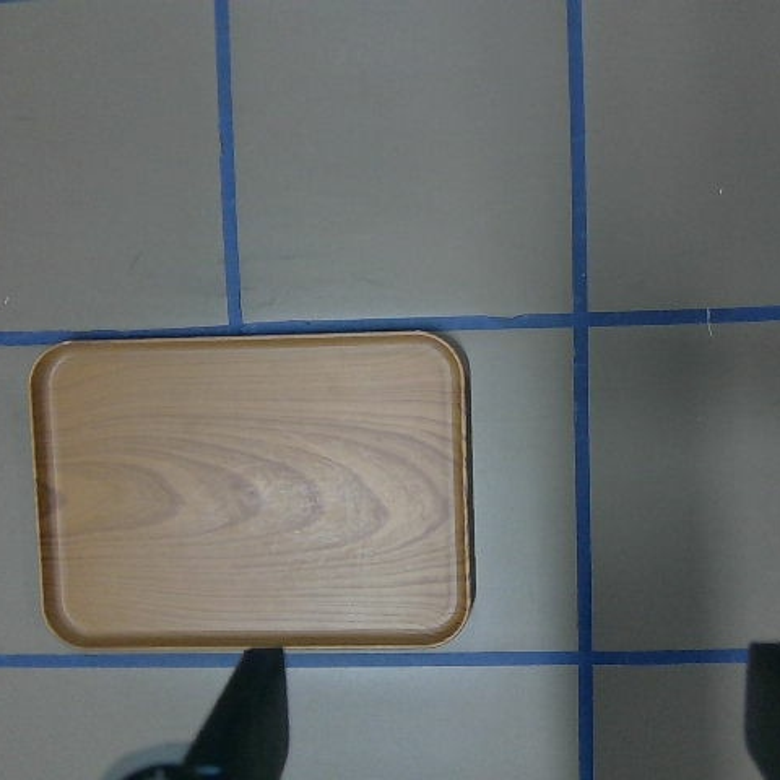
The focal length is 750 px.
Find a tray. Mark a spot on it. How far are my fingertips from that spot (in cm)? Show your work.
Where the fingertips would meet: at (511, 662), depth ≈ 16.0 cm
Tray: at (262, 491), depth ≈ 53.8 cm
Forward = object depth - fingertip depth = 53.8 - 16.0 = 37.8 cm
Right of the fingertips ≈ -15.0 cm
Down from the fingertips ≈ 1.5 cm
Distance = √(forward² + right² + down²) = √(37.8² + (-15.0)² + 1.5²) = 40.7 cm
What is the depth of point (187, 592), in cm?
54.5
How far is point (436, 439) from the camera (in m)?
0.530
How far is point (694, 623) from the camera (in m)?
0.531
